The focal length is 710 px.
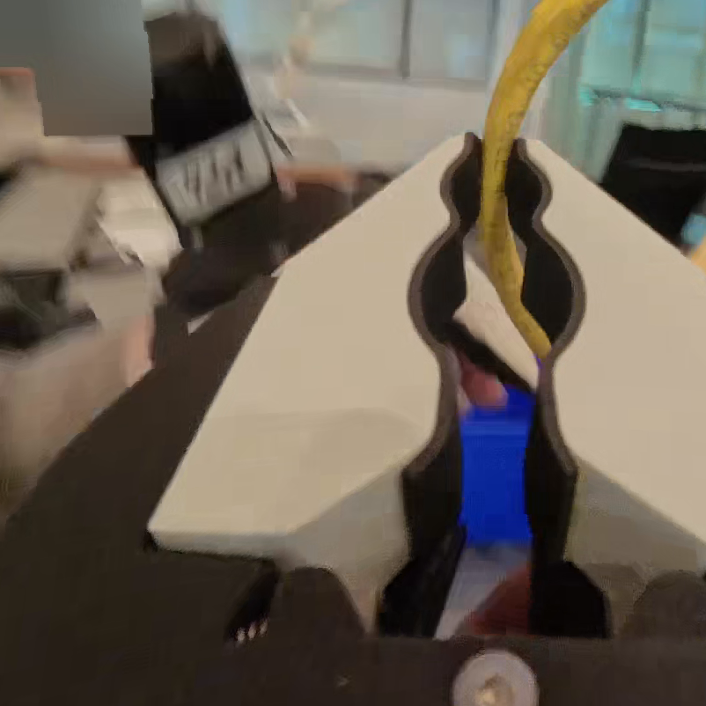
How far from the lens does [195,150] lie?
0.26 metres

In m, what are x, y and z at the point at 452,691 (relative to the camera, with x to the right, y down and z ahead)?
(0.008, 0.023, 0.056)

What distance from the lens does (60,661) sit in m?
0.07

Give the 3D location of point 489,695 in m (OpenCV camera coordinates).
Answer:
(0.011, 0.024, 0.057)

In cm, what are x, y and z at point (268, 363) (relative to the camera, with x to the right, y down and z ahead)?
(-0.9, 0.0, 8.6)

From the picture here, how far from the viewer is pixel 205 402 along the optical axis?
8.4 cm

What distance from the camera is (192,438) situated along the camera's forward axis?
0.08 metres

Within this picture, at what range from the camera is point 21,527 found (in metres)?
0.08

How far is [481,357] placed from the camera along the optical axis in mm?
207

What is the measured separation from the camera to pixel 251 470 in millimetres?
77

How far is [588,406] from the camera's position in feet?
0.25

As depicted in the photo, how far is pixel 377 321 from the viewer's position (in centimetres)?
8.9
